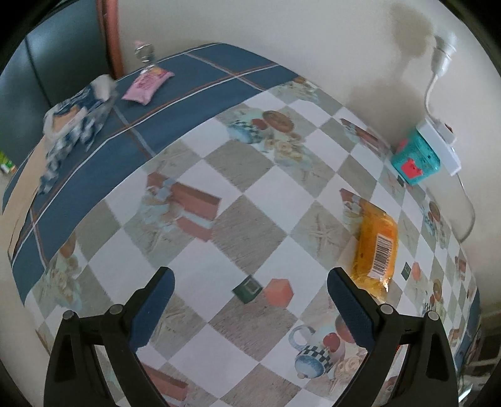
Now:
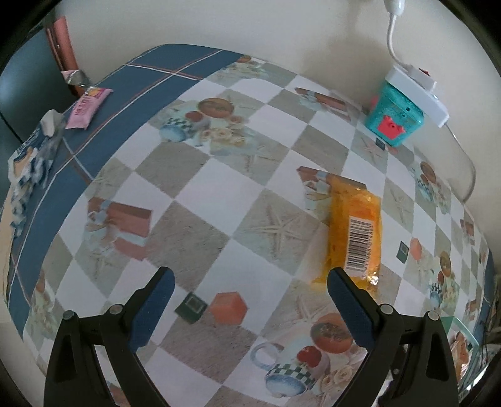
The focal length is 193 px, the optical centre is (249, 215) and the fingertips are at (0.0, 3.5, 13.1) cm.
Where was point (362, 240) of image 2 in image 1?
[385, 252]
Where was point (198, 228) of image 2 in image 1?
[262, 221]
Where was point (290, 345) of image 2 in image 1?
[320, 329]
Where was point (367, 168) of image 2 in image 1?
[388, 199]
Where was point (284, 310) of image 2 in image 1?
[319, 299]
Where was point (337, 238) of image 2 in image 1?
[366, 248]
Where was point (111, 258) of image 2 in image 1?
[171, 235]
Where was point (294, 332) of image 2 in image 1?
[324, 318]
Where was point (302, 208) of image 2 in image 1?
[340, 222]
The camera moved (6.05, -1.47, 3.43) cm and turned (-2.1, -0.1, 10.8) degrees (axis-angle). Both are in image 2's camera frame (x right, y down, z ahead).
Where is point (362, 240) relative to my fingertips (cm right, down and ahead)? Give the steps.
In image 1: (385, 252)
Lens distortion: too large to triangulate
Estimated depth ≈ 13.6 cm
Right of the camera ≈ 9.1 cm
Down from the camera ≈ 2.0 cm
From the fingertips = (right, down, depth) - fingertips = (9.1, 2.0, 13.6) - (0.0, 3.5, 13.1) = (9.1, -1.5, 0.5) cm
Is that point where the fingertips would close? no
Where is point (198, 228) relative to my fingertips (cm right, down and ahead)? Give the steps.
In image 1: (262, 221)
Lens distortion: small
With the camera's turn undone = (262, 221) rotated by (2.1, 0.1, -10.8) degrees = (263, 211)
Shift in x = 263 - 198 = 65 px
Pixels from centre = 263 - 249 = 14 px
Depth = (focal length × move right - pixels from centre × move ahead) / shift = (193 × 6.05 - 14 × 3.43) / 65 = (1167.65 - 48.02) / 65 = 1119.63 / 65 = 17.2 cm
Right of the camera ≈ -4.7 cm
Down from the camera ≈ 1.2 cm
From the fingertips = (right, down, depth) - fingertips = (-4.7, 1.2, 17.2) - (0.0, 3.5, 13.1) = (-4.7, -2.3, 4.1) cm
Is that point where the fingertips would close? no
